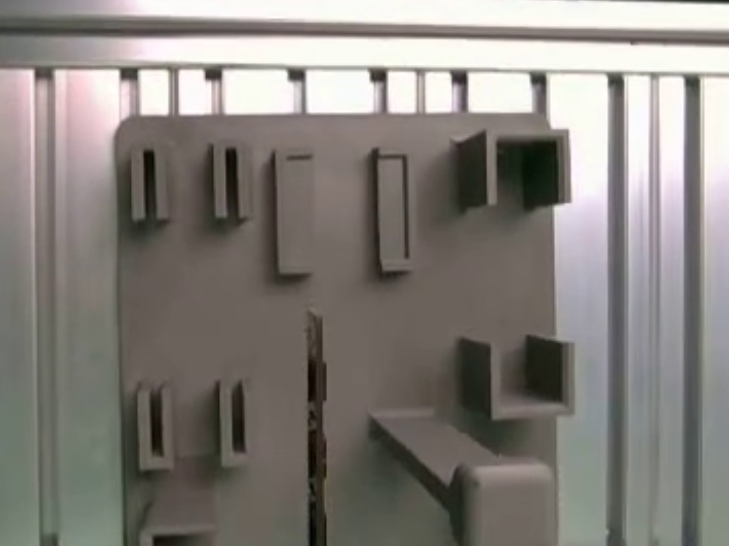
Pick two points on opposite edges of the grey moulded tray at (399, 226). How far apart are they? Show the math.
True span ≈ 20.2 cm
Edge pixels: (121, 354), (568, 346)
Span in pixels = √((568 − 121)² + (354 − 346)²) = 447 px
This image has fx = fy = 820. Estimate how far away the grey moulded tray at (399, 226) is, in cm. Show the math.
Distance = focal length × true span / span in pixels = 820 × 20.2 / 447 = 37.1 cm
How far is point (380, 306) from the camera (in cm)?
38.5
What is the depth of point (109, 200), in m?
0.380
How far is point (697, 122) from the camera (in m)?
0.404
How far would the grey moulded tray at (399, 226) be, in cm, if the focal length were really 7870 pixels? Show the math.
Distance = focal length × true span / span in pixels = 7870 × 20.2 / 447 = 355.6 cm
